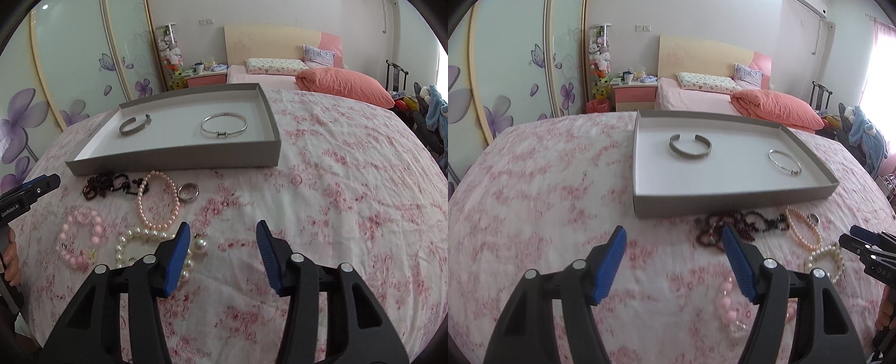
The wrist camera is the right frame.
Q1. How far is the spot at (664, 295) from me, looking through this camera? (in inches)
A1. 5.0

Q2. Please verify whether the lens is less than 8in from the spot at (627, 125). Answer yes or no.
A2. no

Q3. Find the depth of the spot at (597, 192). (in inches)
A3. 8.1

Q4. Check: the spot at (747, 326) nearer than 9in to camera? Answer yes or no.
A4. yes

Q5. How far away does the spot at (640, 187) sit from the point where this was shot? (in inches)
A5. 8.4

